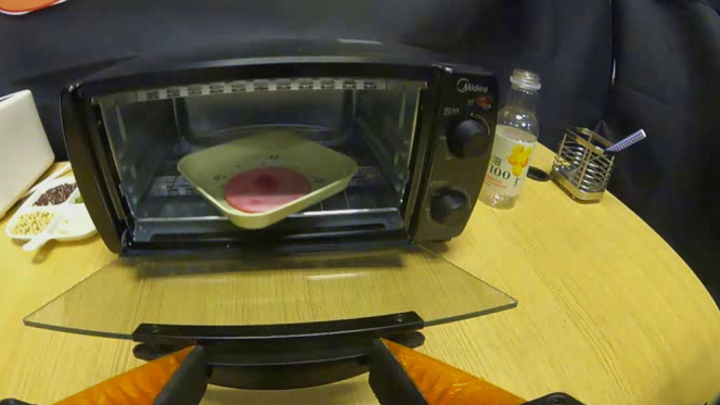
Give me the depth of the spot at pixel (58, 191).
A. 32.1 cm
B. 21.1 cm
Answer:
A
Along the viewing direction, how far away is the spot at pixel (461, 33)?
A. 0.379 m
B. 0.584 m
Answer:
B
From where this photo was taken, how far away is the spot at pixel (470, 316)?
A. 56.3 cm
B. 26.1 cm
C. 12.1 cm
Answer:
B
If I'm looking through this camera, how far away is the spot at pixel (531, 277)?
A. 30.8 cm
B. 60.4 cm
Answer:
A
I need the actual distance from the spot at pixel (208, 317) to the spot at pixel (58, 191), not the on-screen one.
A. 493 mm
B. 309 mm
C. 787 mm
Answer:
B
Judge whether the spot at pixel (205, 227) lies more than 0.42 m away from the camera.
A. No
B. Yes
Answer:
A
